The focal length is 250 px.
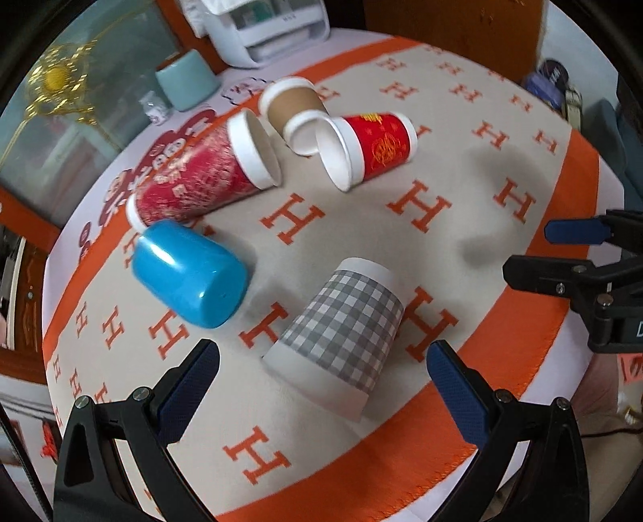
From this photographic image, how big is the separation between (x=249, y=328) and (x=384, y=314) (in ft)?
0.393

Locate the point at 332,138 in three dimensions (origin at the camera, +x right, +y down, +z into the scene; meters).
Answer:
(0.011, -0.119, 0.196)

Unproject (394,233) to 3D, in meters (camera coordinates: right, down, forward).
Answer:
(0.064, -0.034, 0.206)

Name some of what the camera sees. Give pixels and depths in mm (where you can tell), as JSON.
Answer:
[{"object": "short red cup", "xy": [370, 148], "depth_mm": 180}, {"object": "tall red cup", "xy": [197, 176], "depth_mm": 193}, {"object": "grey checked paper cup", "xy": [342, 337], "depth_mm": 123}, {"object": "white appliance", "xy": [277, 24]}, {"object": "blue plastic cup", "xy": [188, 273], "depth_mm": 168}, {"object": "teal canister", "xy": [186, 80], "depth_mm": 332}]

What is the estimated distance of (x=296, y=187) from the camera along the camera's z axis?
0.244m

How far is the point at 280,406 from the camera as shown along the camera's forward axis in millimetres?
173

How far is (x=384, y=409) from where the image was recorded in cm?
15.9

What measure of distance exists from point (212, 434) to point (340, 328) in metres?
0.165

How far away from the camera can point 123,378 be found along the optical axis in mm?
207

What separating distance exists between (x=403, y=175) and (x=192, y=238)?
20.7cm

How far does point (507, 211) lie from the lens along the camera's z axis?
191 millimetres

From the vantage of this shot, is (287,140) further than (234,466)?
Yes

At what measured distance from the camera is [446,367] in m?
0.089

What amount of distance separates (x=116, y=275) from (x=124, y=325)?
0.269 feet

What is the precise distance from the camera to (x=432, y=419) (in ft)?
0.487

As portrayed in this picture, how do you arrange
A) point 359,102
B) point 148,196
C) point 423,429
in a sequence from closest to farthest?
point 423,429 < point 148,196 < point 359,102

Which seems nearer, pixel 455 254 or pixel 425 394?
pixel 425 394

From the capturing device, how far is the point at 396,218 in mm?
210
